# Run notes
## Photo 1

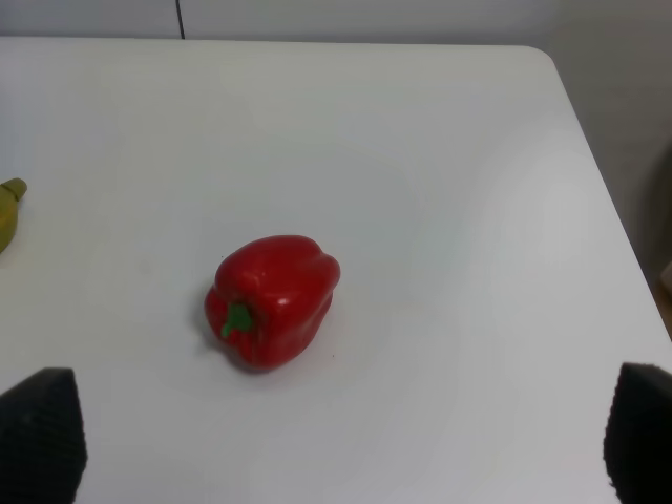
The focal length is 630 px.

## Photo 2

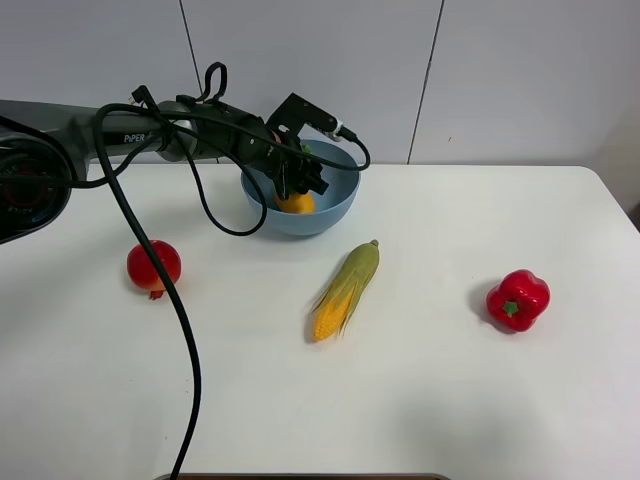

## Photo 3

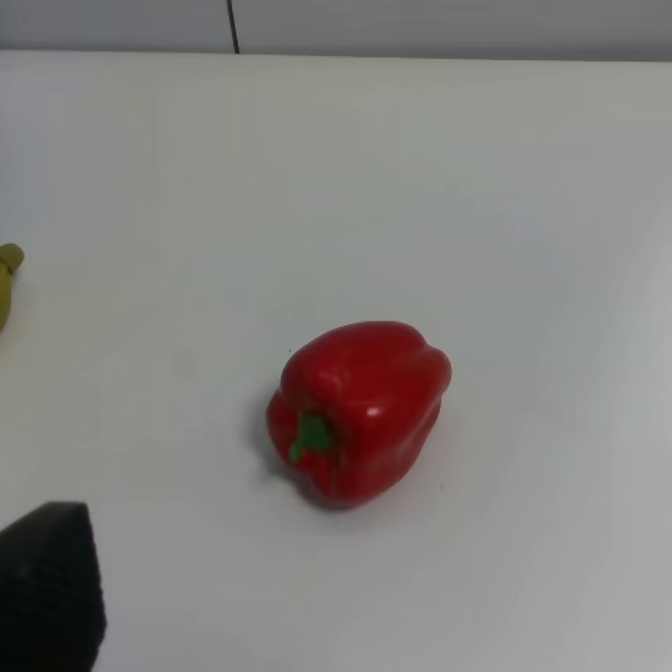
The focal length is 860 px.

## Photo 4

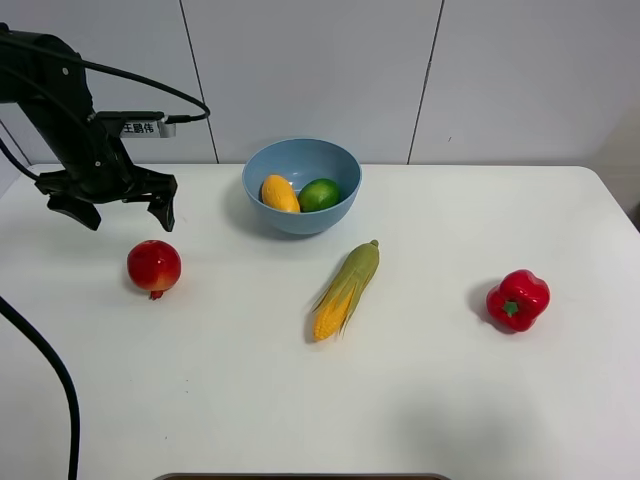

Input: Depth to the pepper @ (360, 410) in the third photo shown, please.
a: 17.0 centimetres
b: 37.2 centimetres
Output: b
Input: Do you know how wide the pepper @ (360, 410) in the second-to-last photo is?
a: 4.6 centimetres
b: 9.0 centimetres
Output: b
